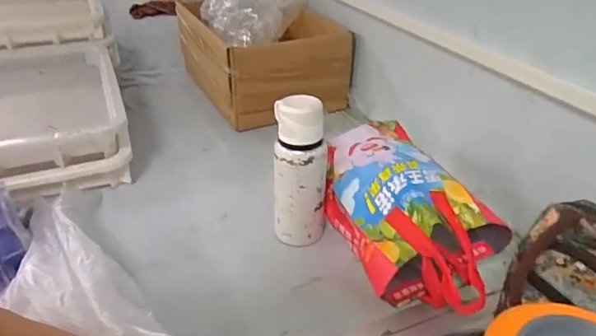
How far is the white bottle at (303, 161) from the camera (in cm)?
69.1
